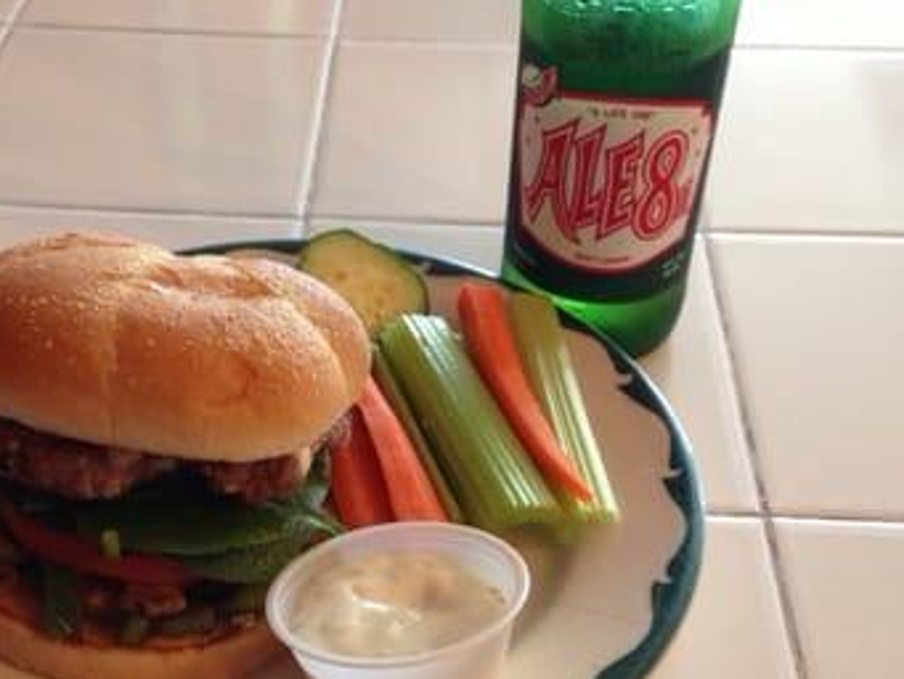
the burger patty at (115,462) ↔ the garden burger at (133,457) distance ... 0.5 cm.
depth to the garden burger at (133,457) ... 60.1 cm.
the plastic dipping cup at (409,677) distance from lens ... 57.0 cm.
